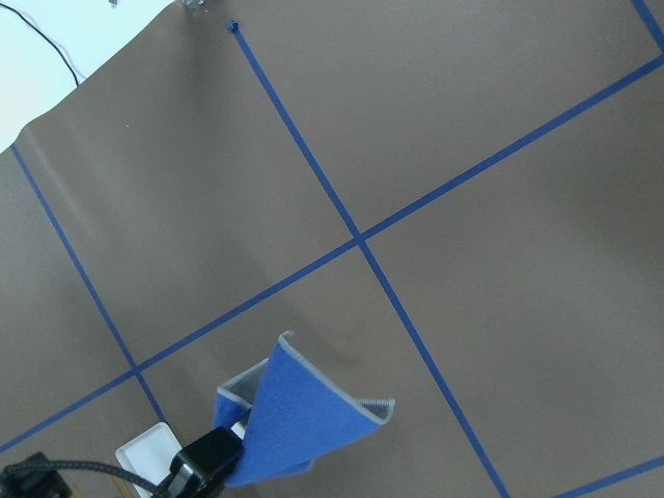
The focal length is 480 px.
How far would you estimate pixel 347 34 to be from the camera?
0.591 meters

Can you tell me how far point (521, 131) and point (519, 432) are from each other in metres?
0.361

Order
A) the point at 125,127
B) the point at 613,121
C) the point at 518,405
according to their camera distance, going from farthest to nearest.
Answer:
the point at 125,127
the point at 518,405
the point at 613,121

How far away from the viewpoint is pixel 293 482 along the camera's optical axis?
0.674 m

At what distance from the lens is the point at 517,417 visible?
58.5 centimetres

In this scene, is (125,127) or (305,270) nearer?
(305,270)

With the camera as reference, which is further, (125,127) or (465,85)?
(125,127)

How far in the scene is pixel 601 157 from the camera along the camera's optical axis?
1.749ft

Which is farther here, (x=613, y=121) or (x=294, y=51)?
(x=294, y=51)

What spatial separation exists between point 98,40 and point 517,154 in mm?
696

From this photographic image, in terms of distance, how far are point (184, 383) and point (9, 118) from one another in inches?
23.16

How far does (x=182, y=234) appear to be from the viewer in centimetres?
68.0

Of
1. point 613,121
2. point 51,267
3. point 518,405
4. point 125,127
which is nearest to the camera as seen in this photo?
point 613,121

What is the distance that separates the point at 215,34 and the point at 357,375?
1.601ft

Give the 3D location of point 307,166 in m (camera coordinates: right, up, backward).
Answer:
(-0.033, 0.105, -0.622)

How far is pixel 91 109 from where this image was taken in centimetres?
69.6

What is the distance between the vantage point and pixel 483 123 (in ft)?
1.840

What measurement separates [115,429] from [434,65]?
27.51 inches

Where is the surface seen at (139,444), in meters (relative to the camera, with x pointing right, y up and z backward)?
(-0.296, -0.302, -0.733)

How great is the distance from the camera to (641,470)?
55.4 centimetres

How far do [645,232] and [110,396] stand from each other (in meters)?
0.763

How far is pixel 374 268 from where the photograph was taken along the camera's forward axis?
2.011ft

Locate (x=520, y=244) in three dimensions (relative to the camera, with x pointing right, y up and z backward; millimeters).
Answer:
(220, 4, -564)
